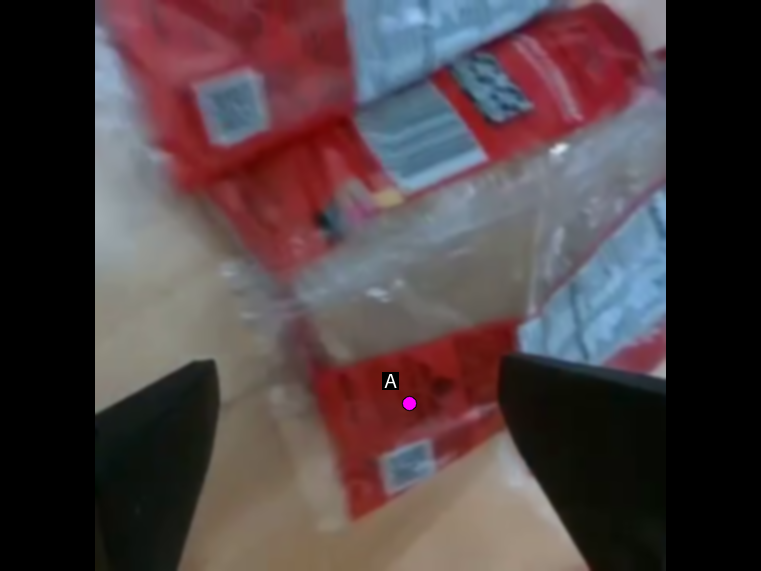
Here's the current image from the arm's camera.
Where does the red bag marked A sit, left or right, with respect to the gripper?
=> right
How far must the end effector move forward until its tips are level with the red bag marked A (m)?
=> roughly 0.010 metres
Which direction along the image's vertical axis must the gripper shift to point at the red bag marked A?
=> down
